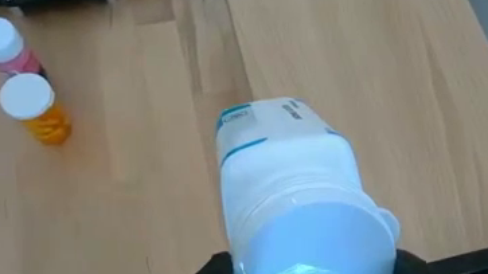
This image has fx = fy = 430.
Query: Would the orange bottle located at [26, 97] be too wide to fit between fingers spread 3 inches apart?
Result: no
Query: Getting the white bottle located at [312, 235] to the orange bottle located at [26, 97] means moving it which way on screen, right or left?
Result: left
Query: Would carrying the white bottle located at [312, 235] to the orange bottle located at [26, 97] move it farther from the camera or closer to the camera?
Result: farther
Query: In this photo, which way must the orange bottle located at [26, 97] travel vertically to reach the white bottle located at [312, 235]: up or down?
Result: down
